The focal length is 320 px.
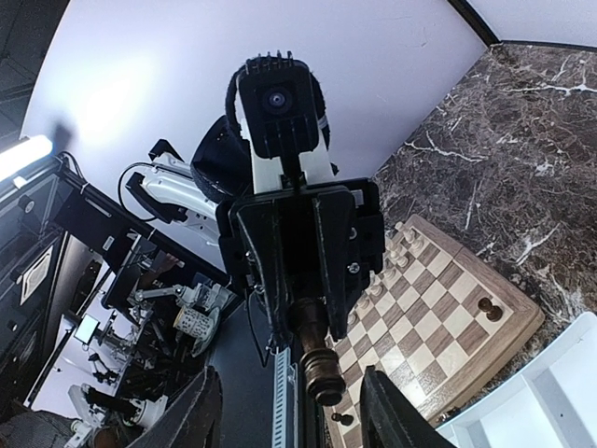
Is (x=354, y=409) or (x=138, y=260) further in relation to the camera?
(x=138, y=260)

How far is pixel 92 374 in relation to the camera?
297.2cm

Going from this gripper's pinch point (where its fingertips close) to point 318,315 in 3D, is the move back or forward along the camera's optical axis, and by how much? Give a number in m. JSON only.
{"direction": "forward", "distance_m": 0.029}

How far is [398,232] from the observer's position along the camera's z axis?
0.50 metres

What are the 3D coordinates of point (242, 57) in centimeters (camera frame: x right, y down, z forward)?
(-10.8, -38.4, 66.2)

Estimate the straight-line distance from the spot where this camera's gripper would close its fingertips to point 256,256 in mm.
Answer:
64

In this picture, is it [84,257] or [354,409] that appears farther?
[84,257]

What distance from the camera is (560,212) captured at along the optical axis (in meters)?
0.28

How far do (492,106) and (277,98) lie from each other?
52.8 centimetres

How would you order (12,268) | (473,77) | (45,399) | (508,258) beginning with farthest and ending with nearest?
1. (12,268)
2. (45,399)
3. (473,77)
4. (508,258)

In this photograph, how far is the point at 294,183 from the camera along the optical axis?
0.19 meters

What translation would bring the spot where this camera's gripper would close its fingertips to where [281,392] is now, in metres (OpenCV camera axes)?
(-0.017, 0.260, 0.446)

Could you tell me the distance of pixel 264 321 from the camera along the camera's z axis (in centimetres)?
77.5

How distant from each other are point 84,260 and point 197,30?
5.30 m

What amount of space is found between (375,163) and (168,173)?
1.769ft

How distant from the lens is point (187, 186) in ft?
1.28

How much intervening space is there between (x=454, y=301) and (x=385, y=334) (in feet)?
0.35

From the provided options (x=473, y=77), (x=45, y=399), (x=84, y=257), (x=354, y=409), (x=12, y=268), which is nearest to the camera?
(x=354, y=409)

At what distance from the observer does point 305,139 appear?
164mm

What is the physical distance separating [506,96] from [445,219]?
27.3 centimetres

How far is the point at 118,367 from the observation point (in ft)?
10.04

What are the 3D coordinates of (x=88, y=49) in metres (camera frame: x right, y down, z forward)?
(-0.521, -0.450, 0.626)

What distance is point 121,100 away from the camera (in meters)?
0.70

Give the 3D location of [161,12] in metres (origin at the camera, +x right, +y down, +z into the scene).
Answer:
(-0.303, -0.501, 0.599)

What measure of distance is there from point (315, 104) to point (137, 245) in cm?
101.2

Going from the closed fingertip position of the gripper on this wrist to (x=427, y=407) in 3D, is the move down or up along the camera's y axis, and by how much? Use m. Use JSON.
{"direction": "down", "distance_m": 0.137}

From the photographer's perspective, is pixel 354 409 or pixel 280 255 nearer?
pixel 280 255
